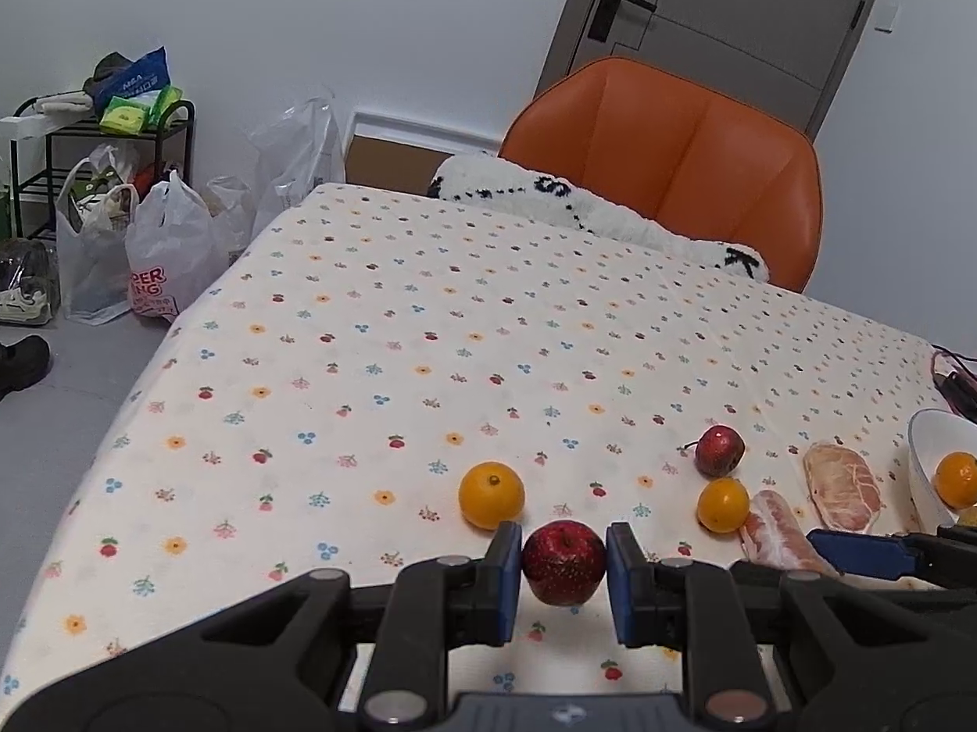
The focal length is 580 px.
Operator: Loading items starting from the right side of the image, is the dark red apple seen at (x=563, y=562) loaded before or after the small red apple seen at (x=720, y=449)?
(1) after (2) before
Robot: (1) after
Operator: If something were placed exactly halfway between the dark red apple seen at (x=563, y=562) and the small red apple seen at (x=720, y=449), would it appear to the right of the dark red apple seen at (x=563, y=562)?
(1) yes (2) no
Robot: (1) yes
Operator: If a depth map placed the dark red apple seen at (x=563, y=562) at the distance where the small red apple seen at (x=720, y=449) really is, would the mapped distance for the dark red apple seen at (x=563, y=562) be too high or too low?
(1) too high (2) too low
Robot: (1) too high
